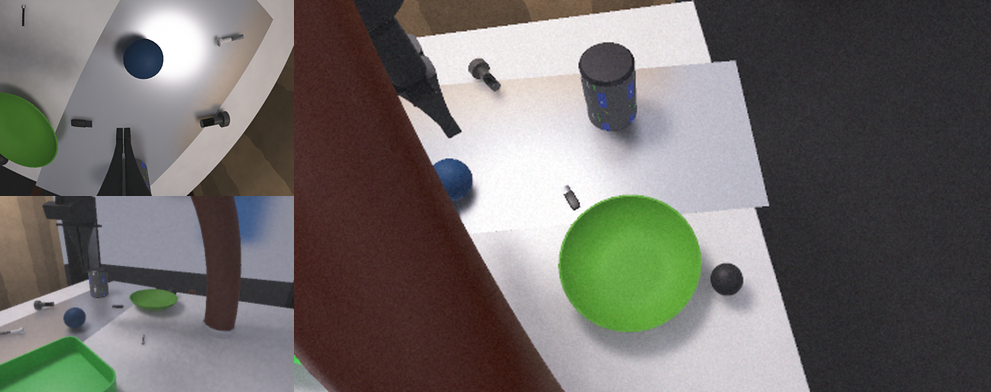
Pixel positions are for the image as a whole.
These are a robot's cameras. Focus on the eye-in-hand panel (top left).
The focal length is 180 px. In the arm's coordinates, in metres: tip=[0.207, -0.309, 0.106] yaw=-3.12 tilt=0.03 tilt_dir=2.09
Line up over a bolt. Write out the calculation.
Bolt: pixel (228, 39)
Spot straight below the gripper: (121, 77)
Error right in the picture: about 0.174 m
Error up in the picture: about 0.070 m
Picture right, in the arm's axes = (cos(yaw), sin(yaw)) = (cos(-3.12), sin(-3.12)) = (-1.000, -0.022)
Picture up, in the arm's axes = (-sin(yaw), cos(yaw)) = (0.022, -1.000)
Move = error right * picture right + error up * picture up = 0.174 * (-1.000, -0.022) + 0.070 * (0.022, -1.000) = (-0.172, -0.074) m
Goal = tip + move = (0.207, -0.309) + (-0.172, -0.074) = (0.035, -0.383) m
Length of the move = sqrt((-0.172)^2 + (-0.074)^2) = 0.187 m
Lined up to begin with (within 0.02 m)? 0.187 >= 0.02, so no
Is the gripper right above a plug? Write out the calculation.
Plug: pixel (81, 123)
Spot straight below the gripper: (121, 77)
Error right in the picture: about -0.072 m
Error up in the picture: about -0.081 m
Picture right, in the arm's axes = (cos(yaw), sin(yaw)) = (cos(-3.12), sin(-3.12)) = (-1.000, -0.022)
Picture up, in the arm's axes = (-sin(yaw), cos(yaw)) = (0.022, -1.000)
Move = error right * picture right + error up * picture up = -0.072 * (-1.000, -0.022) + (-0.081) * (0.022, -1.000) = (0.070, 0.083) m
Goal = tip + move = (0.207, -0.309) + (0.070, 0.083) = (0.277, -0.226) m
Length of the move = sqrt(0.070^2 + 0.083^2) = 0.109 m
Lined up (within 0.02 m)? 0.109 >= 0.02, so no
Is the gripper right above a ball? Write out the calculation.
Ball: pixel (143, 58)
Spot straight below the gripper: (121, 77)
Error right in the picture: about 0.027 m
Error up in the picture: about 0.044 m
Picture right, in the arm's axes = (cos(yaw), sin(yaw)) = (cos(-3.12), sin(-3.12)) = (-1.000, -0.022)
Picture up, in the arm's axes = (-sin(yaw), cos(yaw)) = (0.022, -1.000)
Move = error right * picture right + error up * picture up = 0.027 * (-1.000, -0.022) + 0.044 * (0.022, -1.000) = (-0.026, -0.045) m
Goal = tip + move = (0.207, -0.309) + (-0.026, -0.045) = (0.181, -0.354) m
Length of the move = sqrt((-0.026)^2 + (-0.045)^2) = 0.052 m
Lined up (within 0.02 m)? 0.052 >= 0.02, so no
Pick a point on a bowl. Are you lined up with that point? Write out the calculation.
Bowl: pixel (18, 130)
Spot straight below the gripper: (121, 77)
Error right in the picture: about -0.213 m
Error up in the picture: about -0.109 m
Picture right, in the arm's axes = (cos(yaw), sin(yaw)) = (cos(-3.12), sin(-3.12)) = (-1.000, -0.022)
Picture up, in the arm's axes = (-sin(yaw), cos(yaw)) = (0.022, -1.000)
Move = error right * picture right + error up * picture up = -0.213 * (-1.000, -0.022) + (-0.109) * (0.022, -1.000) = (0.211, 0.114) m
Goal = tip + move = (0.207, -0.309) + (0.211, 0.114) = (0.418, -0.195) m
Length of the move = sqrt(0.211^2 + 0.114^2) = 0.240 m
Lined up (within 0.02 m)? 0.240 >= 0.02, so no
